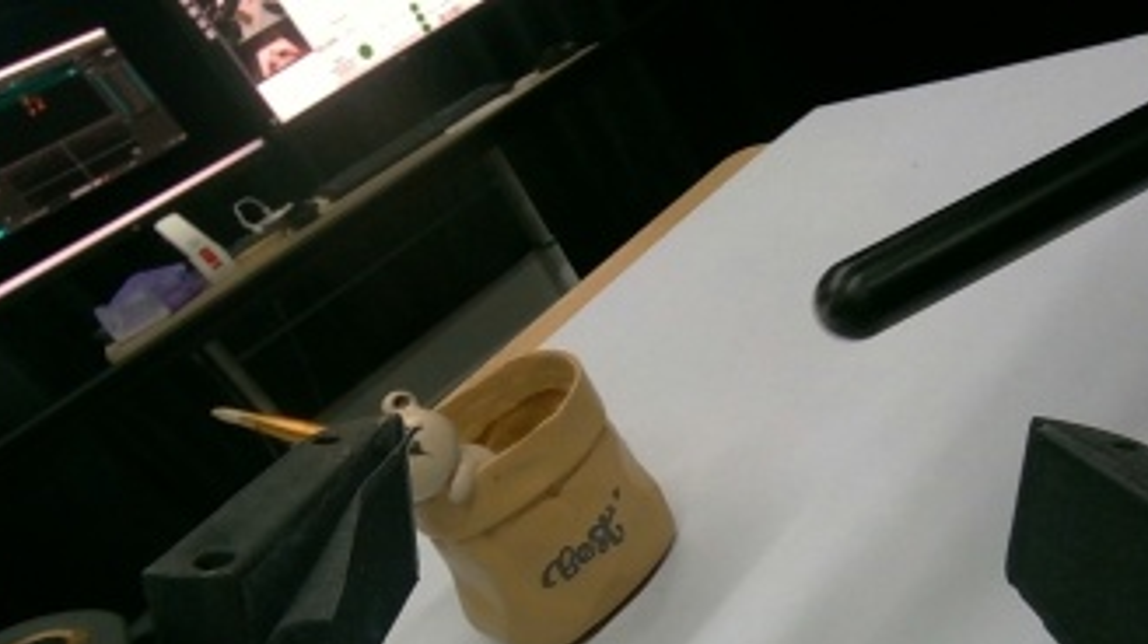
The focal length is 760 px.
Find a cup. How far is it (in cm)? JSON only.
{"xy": [554, 509], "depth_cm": 24.2}
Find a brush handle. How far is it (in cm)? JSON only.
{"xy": [1034, 194], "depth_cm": 11.0}
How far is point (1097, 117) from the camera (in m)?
0.386
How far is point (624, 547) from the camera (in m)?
0.259
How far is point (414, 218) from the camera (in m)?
1.750
